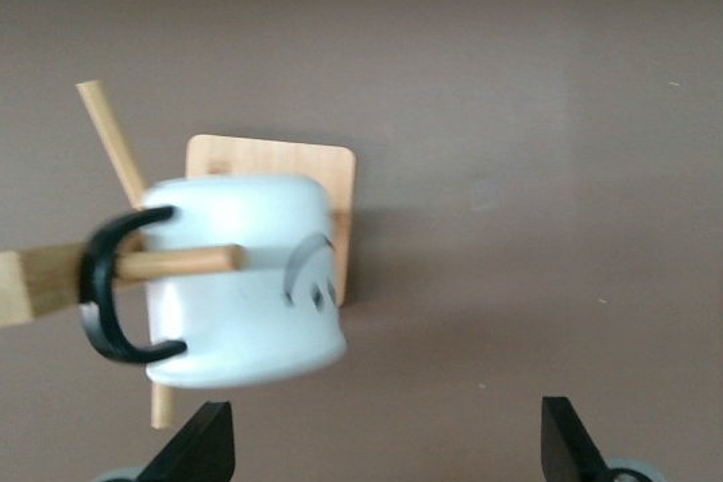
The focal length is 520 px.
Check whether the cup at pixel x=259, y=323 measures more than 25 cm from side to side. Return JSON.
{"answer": false}
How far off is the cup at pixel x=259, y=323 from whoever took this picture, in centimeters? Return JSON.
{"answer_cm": 22.7}
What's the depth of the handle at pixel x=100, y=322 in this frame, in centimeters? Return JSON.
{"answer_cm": 19.5}
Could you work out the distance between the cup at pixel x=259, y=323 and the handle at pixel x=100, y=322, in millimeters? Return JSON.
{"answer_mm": 60}
